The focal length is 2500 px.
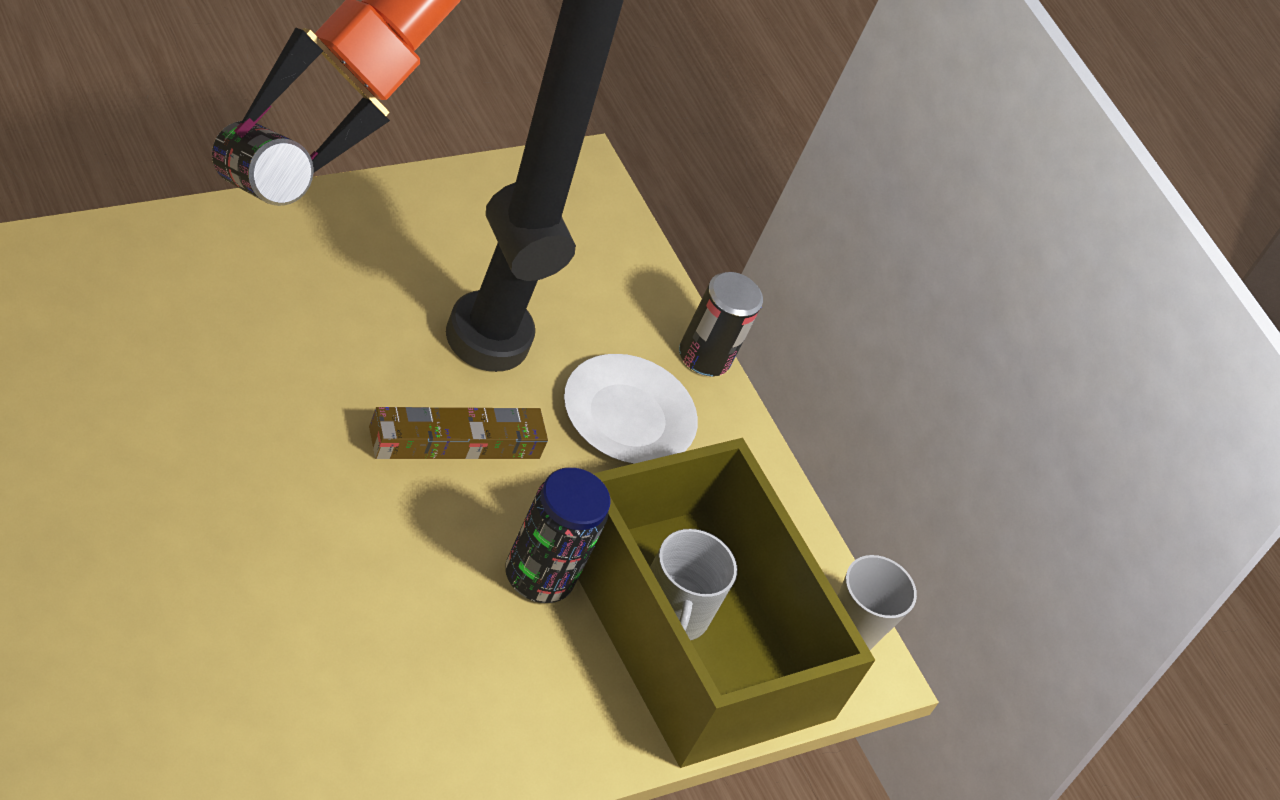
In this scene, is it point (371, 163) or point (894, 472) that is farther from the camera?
point (371, 163)

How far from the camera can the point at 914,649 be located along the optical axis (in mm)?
3416

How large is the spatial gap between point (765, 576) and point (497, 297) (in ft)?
1.415

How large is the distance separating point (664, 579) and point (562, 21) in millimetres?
597

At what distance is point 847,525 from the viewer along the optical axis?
350.2 centimetres

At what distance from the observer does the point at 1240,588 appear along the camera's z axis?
13.106ft

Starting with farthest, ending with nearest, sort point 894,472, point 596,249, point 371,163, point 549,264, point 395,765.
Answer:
point 371,163 > point 894,472 > point 596,249 > point 549,264 > point 395,765

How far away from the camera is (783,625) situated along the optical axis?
2731 millimetres

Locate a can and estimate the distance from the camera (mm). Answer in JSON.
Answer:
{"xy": [263, 164], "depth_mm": 2413}

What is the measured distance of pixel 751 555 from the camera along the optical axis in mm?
2759

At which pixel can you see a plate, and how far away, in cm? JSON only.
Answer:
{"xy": [630, 408], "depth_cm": 288.5}

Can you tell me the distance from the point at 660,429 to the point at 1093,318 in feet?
1.769

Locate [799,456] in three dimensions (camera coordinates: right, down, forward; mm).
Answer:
(228, 81, 3576)

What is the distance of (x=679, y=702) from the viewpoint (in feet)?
8.451

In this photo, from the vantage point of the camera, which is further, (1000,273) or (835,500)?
(835,500)

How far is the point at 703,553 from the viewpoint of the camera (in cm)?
270.9

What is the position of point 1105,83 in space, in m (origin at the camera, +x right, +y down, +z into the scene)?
(0.876, -0.596, 4.704)

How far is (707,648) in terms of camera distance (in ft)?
8.875

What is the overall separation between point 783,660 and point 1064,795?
105.7cm
